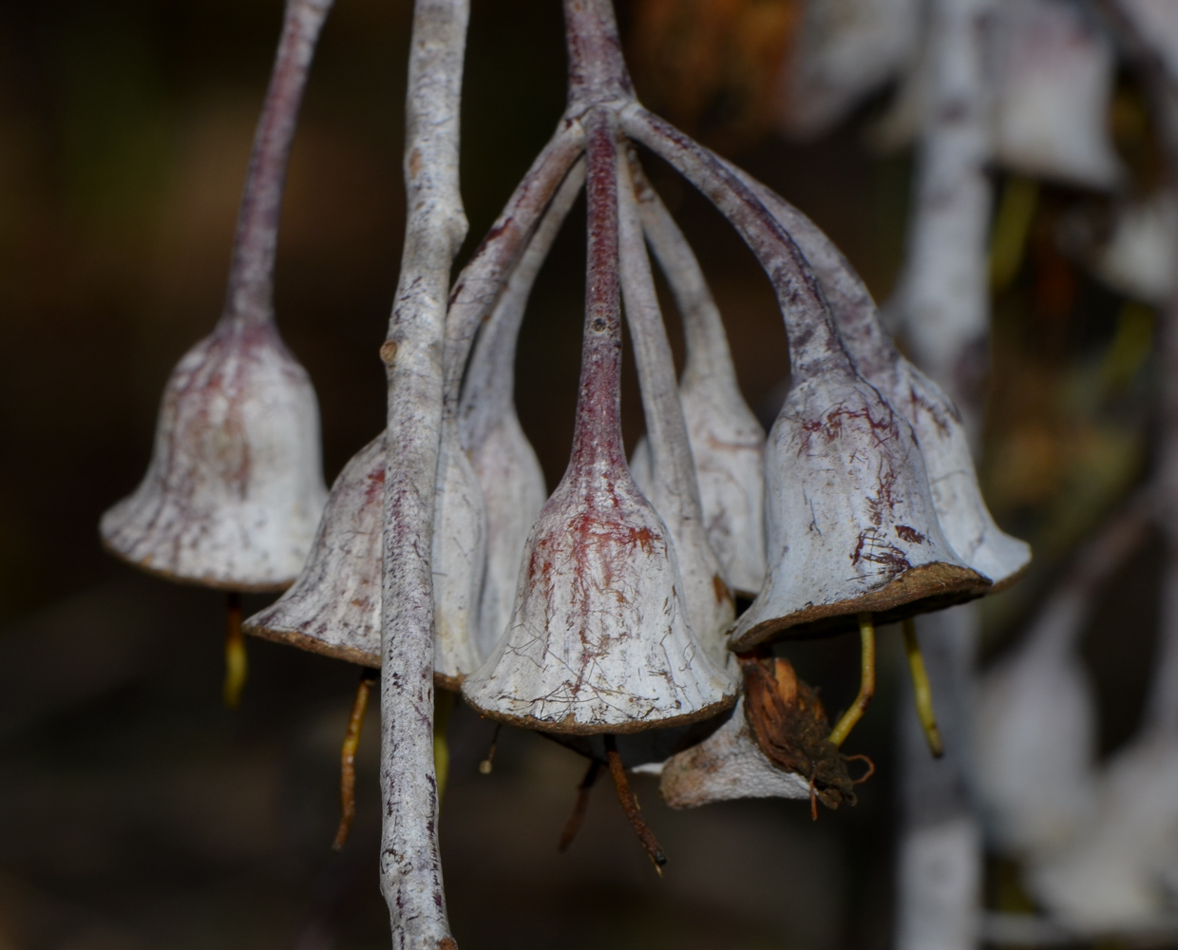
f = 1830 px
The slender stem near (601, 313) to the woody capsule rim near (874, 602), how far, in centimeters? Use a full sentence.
The Euclidean distance from the slender stem near (601, 313) to the woody capsule rim near (874, 602) measures 3.2 centimeters.
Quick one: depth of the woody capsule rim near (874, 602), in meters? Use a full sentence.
In camera coordinates, the woody capsule rim near (874, 602) has a depth of 0.149 meters.
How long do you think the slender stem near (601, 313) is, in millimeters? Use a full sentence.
The longest visible dimension of the slender stem near (601, 313) is 30 millimeters.
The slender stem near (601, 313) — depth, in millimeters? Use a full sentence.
Seen from the camera, the slender stem near (601, 313) lies at a depth of 150 millimeters.
